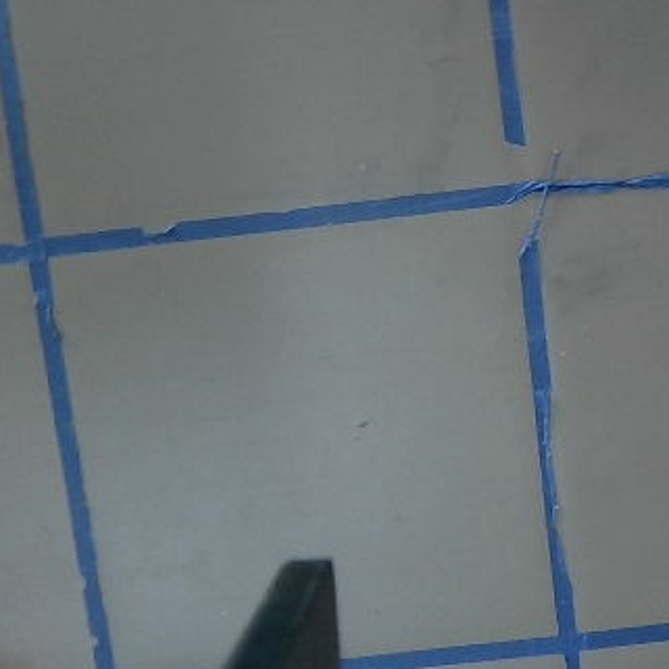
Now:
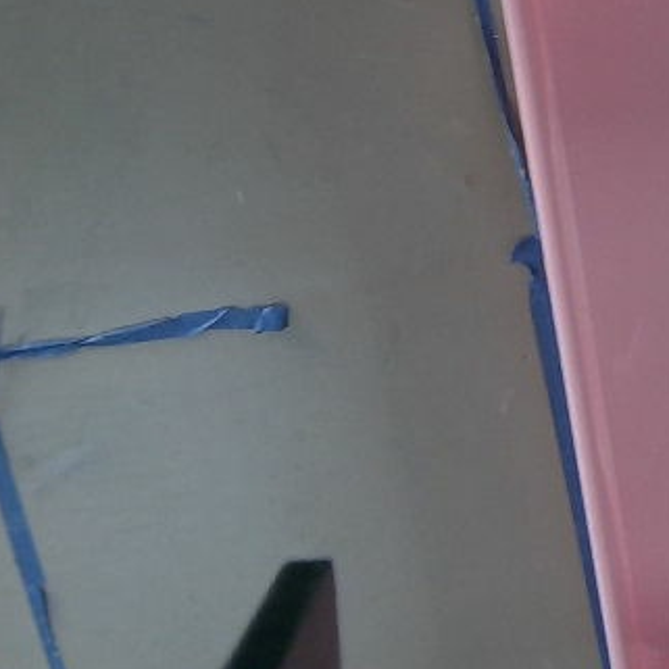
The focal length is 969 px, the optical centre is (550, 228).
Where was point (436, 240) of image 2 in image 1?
out of view
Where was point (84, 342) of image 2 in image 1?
[623, 184]
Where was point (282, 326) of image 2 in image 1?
out of view
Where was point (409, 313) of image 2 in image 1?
out of view
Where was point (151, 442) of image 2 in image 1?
[662, 275]
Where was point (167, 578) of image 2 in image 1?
[654, 394]
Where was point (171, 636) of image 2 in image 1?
[648, 447]
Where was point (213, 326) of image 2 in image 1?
out of view
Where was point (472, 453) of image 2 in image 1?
out of view
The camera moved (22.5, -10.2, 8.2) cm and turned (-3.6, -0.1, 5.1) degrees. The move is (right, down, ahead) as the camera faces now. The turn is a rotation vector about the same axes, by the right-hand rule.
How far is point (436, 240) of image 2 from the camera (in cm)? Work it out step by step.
In image 1: out of view, so can't triangulate
Estimated depth ≈ 39.1 cm
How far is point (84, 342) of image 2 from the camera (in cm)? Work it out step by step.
In image 1: (623, 184)
Lens distortion: small
Without the rotation = (623, 184) rotated by (3.6, 0.1, -5.1) degrees = (618, 116)
Disparity in x = 618 − 84 = 534 px
Pixels from centre = 618 − 550 = 68 px
Depth = (focal length × move right − pixels from centre × move ahead) ÷ disparity = (969 × 22.5 − 68 × 8.2) ÷ 534 = (21802.5 − 557.6) ÷ 534 = 21244.9 ÷ 534 = 39.8 cm
